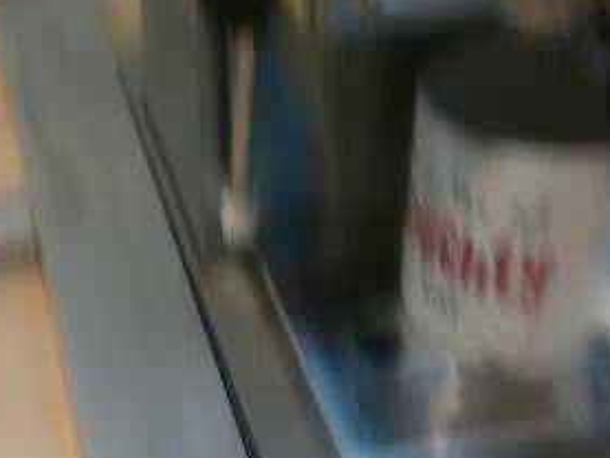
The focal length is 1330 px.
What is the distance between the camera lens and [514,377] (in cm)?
45.7

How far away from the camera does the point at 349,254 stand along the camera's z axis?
1.656ft

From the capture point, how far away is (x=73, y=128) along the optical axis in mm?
579

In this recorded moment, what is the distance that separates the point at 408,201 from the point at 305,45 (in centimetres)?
6.5

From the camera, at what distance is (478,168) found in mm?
411

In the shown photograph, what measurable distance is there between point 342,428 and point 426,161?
9.1 centimetres

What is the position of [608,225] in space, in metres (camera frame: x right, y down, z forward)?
(0.096, -0.001, 0.421)

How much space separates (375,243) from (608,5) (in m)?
0.160

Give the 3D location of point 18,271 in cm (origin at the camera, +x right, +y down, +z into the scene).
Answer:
(-12.3, 1.8, 57.5)

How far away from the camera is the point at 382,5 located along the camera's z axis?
0.316 meters

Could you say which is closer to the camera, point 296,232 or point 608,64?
point 608,64

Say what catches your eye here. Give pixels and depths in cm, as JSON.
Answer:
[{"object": "mug", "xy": [531, 247], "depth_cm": 42.2}]

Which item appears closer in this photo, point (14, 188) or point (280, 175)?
point (280, 175)

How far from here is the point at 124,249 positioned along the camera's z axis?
0.517m

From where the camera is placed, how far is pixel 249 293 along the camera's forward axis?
493 mm

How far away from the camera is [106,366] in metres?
0.469

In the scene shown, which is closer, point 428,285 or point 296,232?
point 428,285
